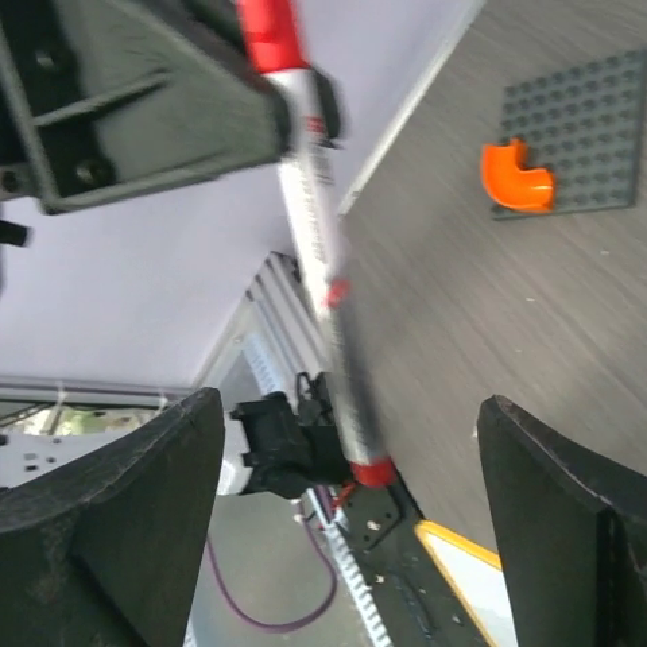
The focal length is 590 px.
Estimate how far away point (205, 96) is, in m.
0.128
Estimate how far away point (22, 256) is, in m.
0.652
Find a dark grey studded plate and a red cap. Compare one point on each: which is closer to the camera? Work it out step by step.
Dark grey studded plate: at (573, 108), depth ≈ 48.6 cm
Red cap: at (263, 34), depth ≈ 11.6 cm
Compare the depths: 11.6 < 48.6
Closer to the camera: red cap
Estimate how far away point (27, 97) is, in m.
0.147
